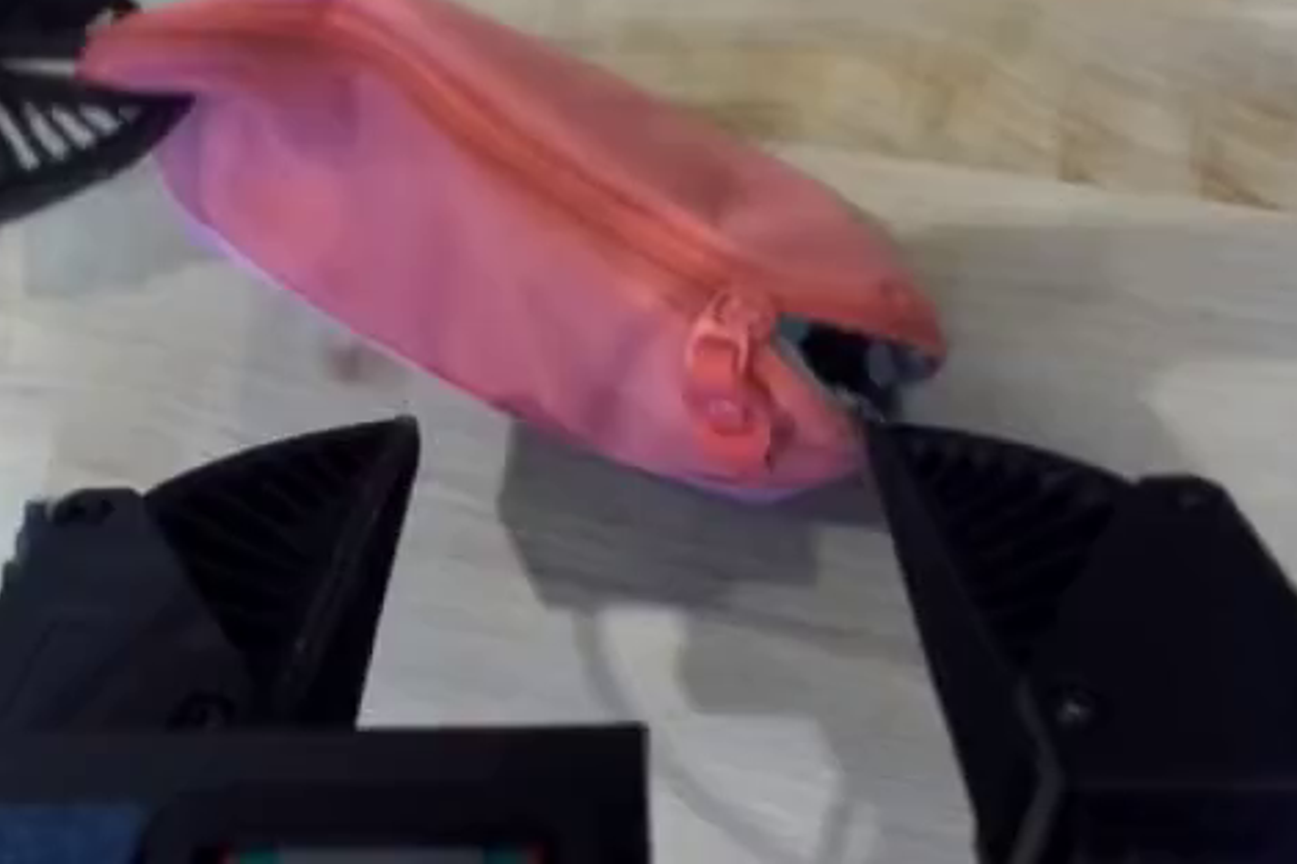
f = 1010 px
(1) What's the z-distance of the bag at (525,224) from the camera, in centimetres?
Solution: About 22 centimetres
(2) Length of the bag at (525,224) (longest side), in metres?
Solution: About 0.17 metres
